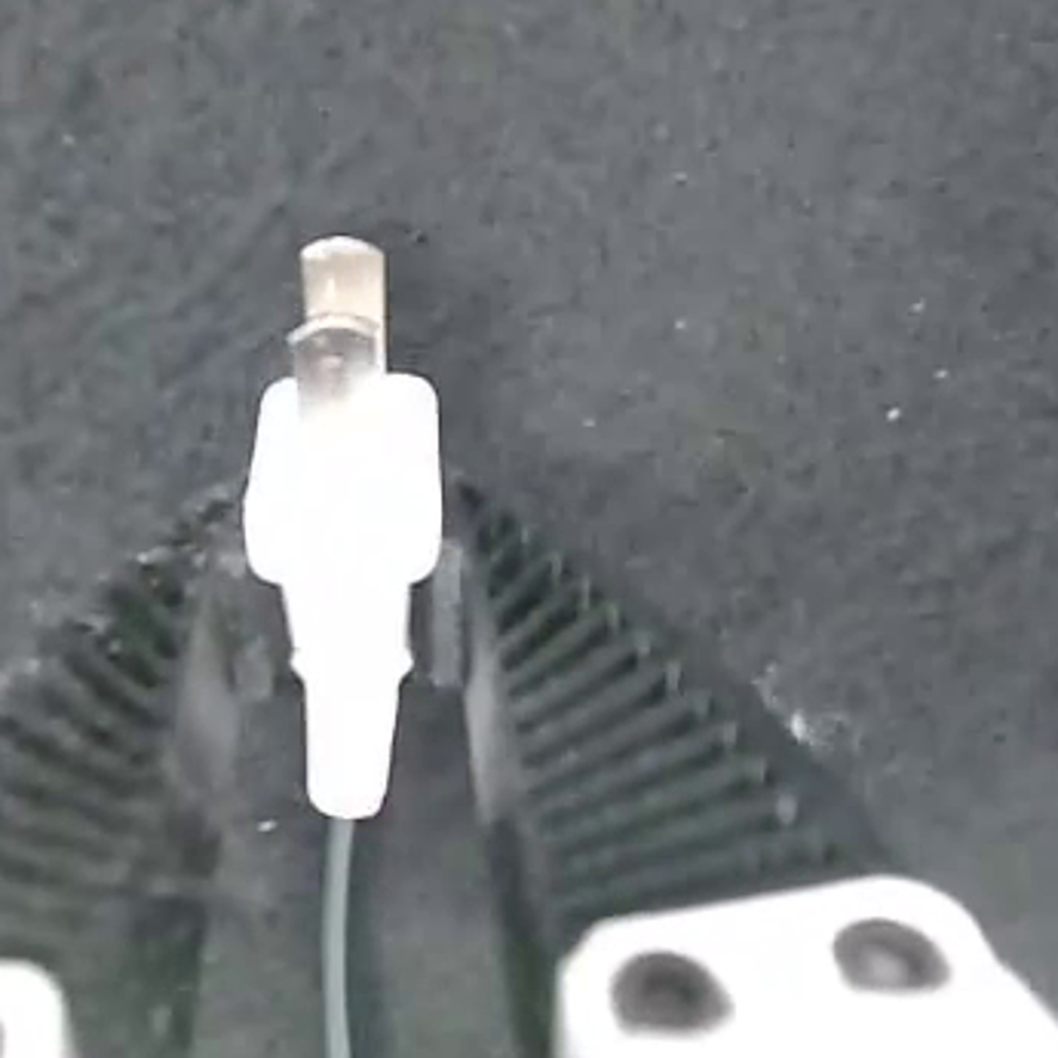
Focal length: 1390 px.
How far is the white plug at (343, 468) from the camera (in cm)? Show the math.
Physical size ~ 4.9 cm
Edge pixels: (343, 240), (343, 817)
Size in the image = 817 - 240 = 577 px
Depth = focal length * physical size / size in the image = 1390 * 4.9 / 577 = 11.8 cm
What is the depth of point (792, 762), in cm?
9.2
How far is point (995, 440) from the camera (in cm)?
13.0
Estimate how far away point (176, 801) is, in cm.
9.2
